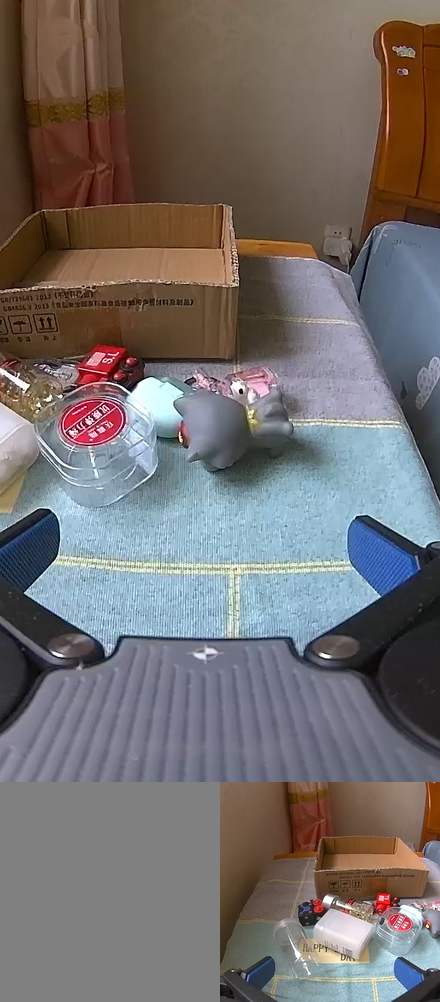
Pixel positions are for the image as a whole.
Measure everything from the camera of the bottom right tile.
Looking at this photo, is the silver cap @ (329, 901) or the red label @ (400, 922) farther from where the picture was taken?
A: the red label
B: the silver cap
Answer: B
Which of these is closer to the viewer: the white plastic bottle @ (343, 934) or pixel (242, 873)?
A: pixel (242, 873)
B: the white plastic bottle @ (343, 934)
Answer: B
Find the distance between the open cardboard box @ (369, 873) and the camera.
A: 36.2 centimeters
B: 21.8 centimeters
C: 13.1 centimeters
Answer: A
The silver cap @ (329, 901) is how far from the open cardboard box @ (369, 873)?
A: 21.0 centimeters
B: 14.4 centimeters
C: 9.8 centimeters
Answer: C
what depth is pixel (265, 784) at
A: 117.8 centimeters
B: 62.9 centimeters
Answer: B
